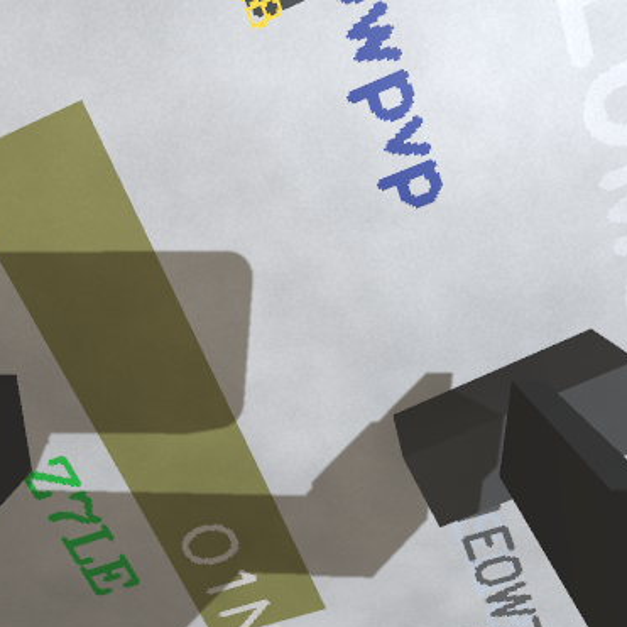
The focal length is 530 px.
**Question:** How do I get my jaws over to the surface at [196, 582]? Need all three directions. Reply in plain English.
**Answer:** It's 2.8 cm to the left, 7.8 cm down and 3.8 cm forward.

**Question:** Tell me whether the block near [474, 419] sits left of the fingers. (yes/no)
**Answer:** No.

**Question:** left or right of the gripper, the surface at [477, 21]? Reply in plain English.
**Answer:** Should be right.

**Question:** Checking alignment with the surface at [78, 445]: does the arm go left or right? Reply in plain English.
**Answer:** The answer is left.

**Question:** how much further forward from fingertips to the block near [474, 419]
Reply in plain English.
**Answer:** Approximately 1.5 cm.

